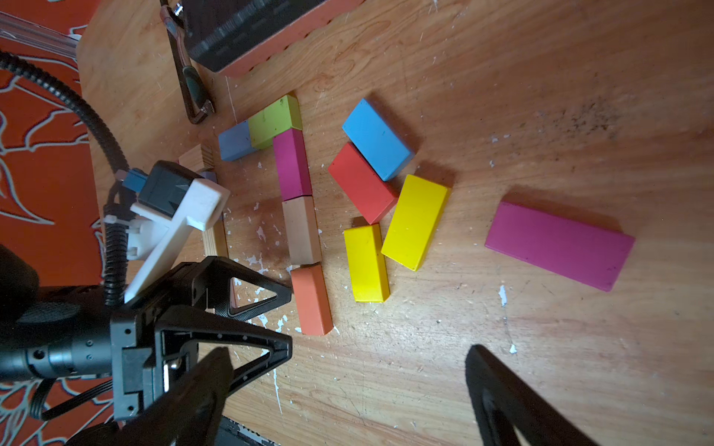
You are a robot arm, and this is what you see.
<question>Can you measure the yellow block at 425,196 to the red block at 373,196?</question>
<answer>A string stretched from the yellow block at 425,196 to the red block at 373,196 would measure 1.6 in.</answer>
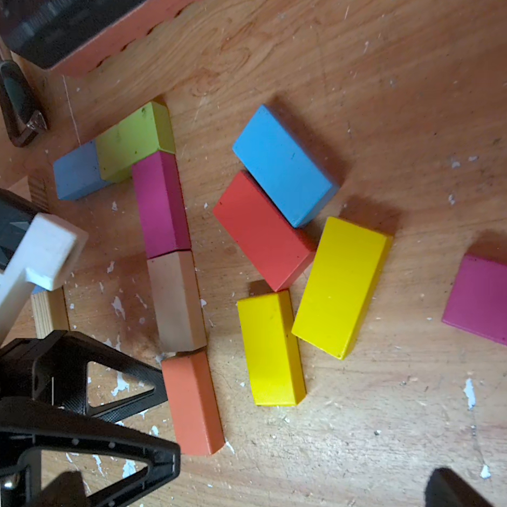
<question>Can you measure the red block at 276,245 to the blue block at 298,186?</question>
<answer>A string stretched from the red block at 276,245 to the blue block at 298,186 would measure 1.2 in.</answer>
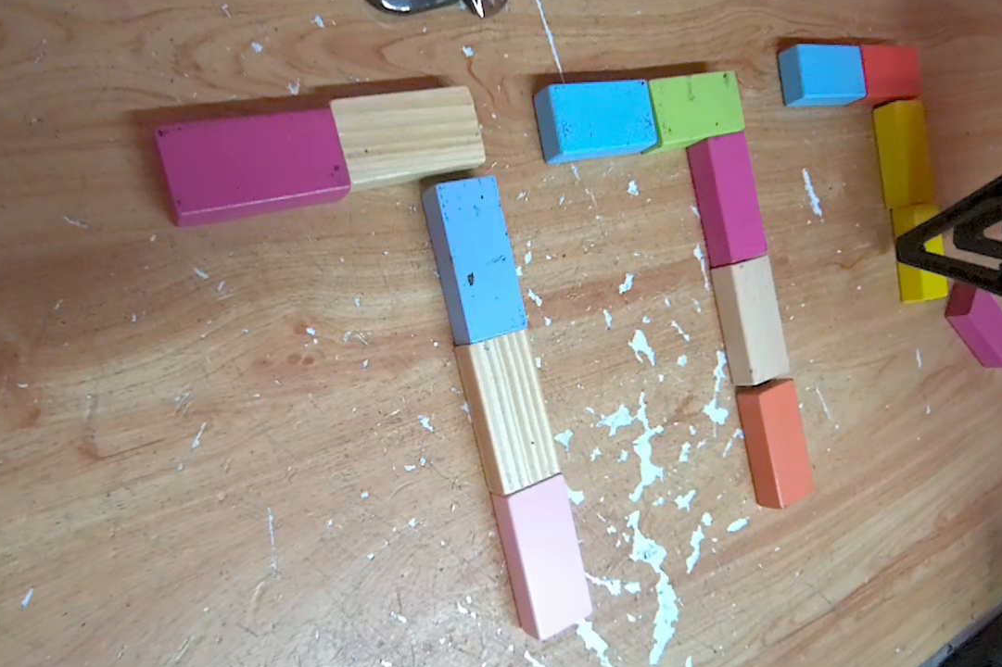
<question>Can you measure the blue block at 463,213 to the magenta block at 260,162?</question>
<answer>A string stretched from the blue block at 463,213 to the magenta block at 260,162 would measure 3.1 in.</answer>
